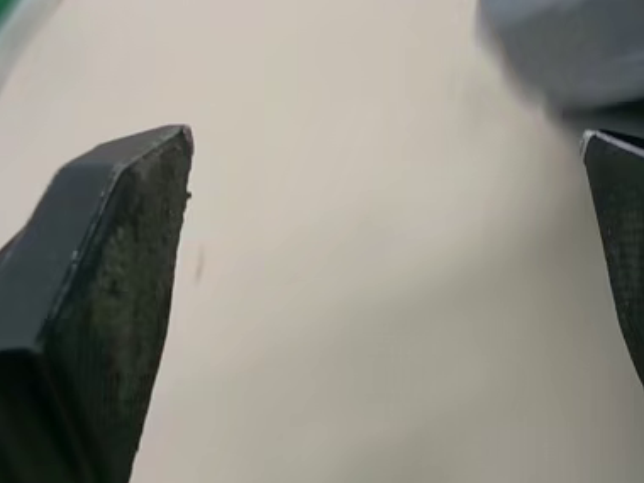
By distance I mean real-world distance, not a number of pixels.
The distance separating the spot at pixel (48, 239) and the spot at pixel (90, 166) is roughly 12mm.
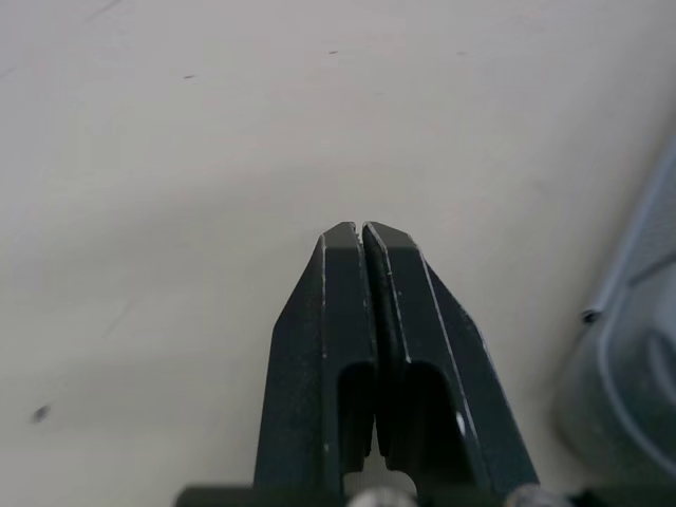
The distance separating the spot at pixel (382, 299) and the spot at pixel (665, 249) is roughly 63mm.
